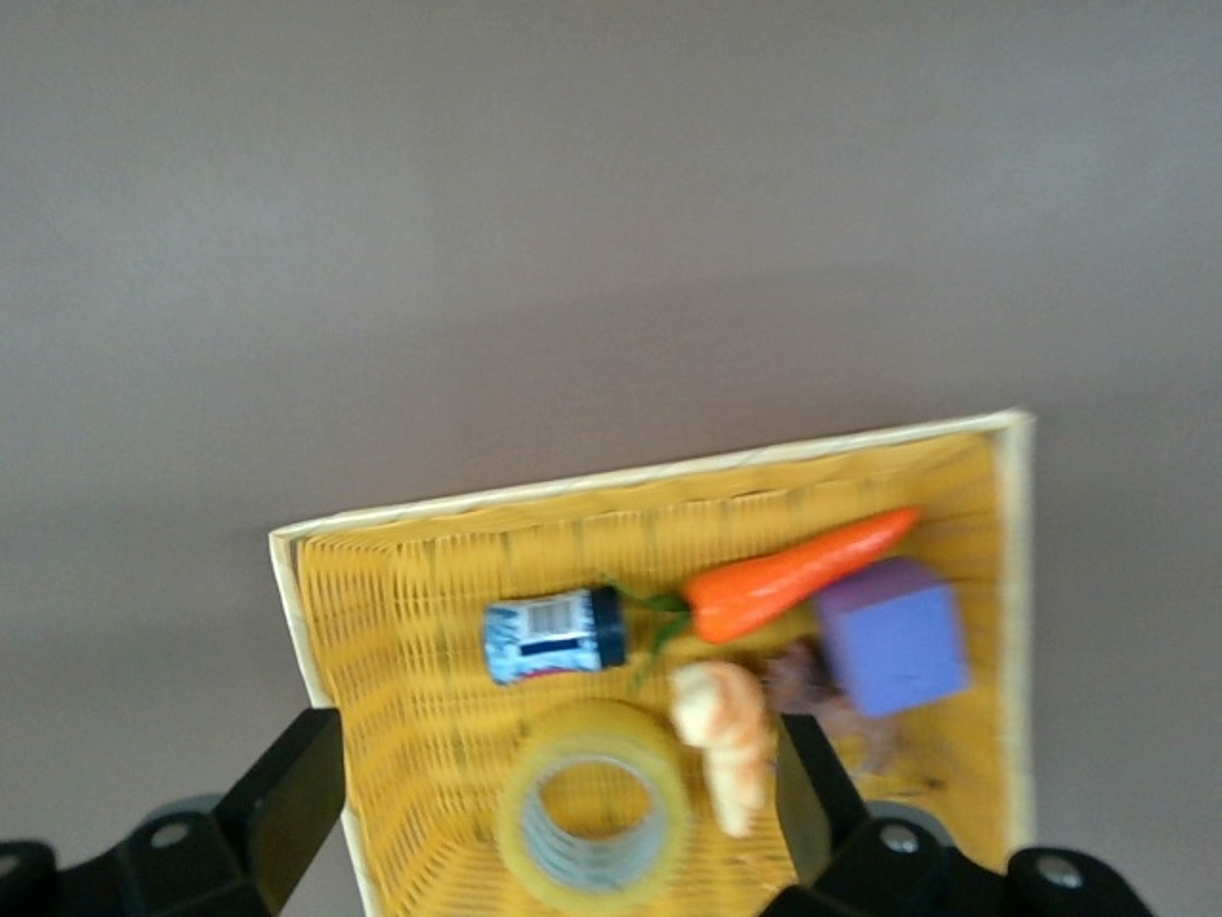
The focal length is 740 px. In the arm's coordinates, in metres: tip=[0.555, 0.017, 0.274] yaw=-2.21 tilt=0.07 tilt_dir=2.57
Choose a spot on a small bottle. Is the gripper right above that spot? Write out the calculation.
Small bottle: pixel (569, 631)
Going straight down, the gripper lands at: (588, 497)
Offset right in the picture ≈ -0.012 m
Offset up in the picture ≈ -0.076 m
Picture right, in the arm's axes = (cos(yaw), sin(yaw)) = (cos(-2.21), sin(-2.21)) = (-0.597, -0.803)
Picture up, in the arm's axes = (-sin(yaw), cos(yaw)) = (0.803, -0.597)
Move = offset right · picture right + offset up · picture up = -0.012 · (-0.597, -0.803) + (-0.076) · (0.803, -0.597) = (-0.054, 0.055) m
New position = tip + move = (0.555, 0.017) + (-0.054, 0.055) = (0.501, 0.072) m
Length of the move = √((-0.054)² + 0.055²) = 0.077 m
Lined up (within 0.02 m)? 0.077 ≥ 0.02, so no
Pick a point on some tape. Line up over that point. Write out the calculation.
Tape: pixel (575, 874)
Going straight down, the gripper lands at: (588, 497)
Offset right in the picture ≈ -0.012 m
Offset up in the picture ≈ -0.229 m
Picture right, in the arm's axes = (cos(yaw), sin(yaw)) = (cos(-2.21), sin(-2.21)) = (-0.597, -0.803)
Picture up, in the arm's axes = (-sin(yaw), cos(yaw)) = (0.803, -0.597)
Move = offset right · picture right + offset up · picture up = -0.012 · (-0.597, -0.803) + (-0.229) · (0.803, -0.597) = (-0.177, 0.146) m
New position = tip + move = (0.555, 0.017) + (-0.177, 0.146) = (0.378, 0.163) m
Length of the move = √((-0.177)² + 0.146²) = 0.229 m
Already lined up (within 0.02 m)? 0.229 ≥ 0.02, so no
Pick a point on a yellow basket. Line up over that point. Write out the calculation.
Yellow basket: pixel (388, 587)
Going straight down, the gripper lands at: (588, 497)
Offset right in the picture ≈ -0.122 m
Offset up in the picture ≈ -0.064 m
Picture right, in the arm's axes = (cos(yaw), sin(yaw)) = (cos(-2.21), sin(-2.21)) = (-0.597, -0.803)
Picture up, in the arm's axes = (-sin(yaw), cos(yaw)) = (0.803, -0.597)
Move = offset right · picture right + offset up · picture up = -0.122 · (-0.597, -0.803) + (-0.064) · (0.803, -0.597) = (0.021, 0.136) m
New position = tip + move = (0.555, 0.017) + (0.021, 0.136) = (0.576, 0.153) m
Length of the move = √(0.021² + 0.136²) = 0.138 m
Already lined up (within 0.02 m)? 0.138 ≥ 0.02, so no
